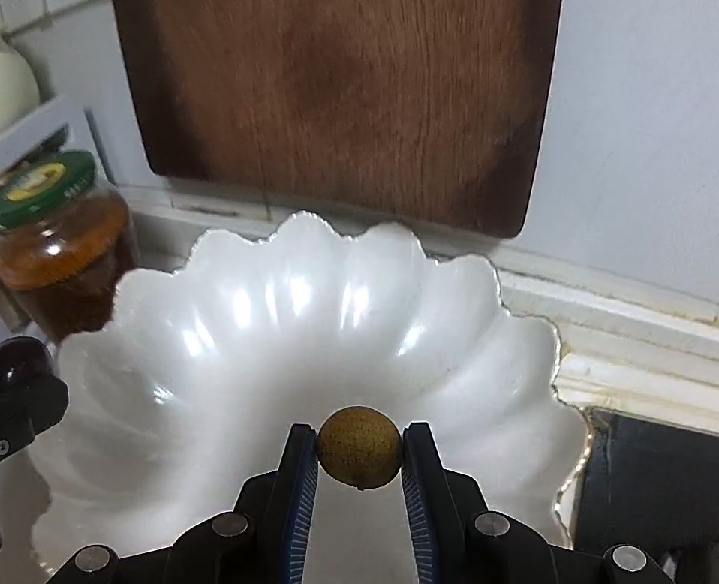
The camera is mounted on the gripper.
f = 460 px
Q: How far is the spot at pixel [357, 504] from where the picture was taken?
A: Roughly 22.7 centimeters from the viewpoint.
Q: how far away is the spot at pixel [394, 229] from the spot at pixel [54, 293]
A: ~22.2 centimeters
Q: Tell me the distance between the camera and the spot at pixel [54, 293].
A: Around 24.2 centimeters.
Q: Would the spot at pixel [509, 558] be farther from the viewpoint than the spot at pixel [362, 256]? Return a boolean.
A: false
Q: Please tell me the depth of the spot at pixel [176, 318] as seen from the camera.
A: Maybe 28.7 centimeters.
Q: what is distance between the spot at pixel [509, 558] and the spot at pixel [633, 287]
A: ~26.6 centimeters
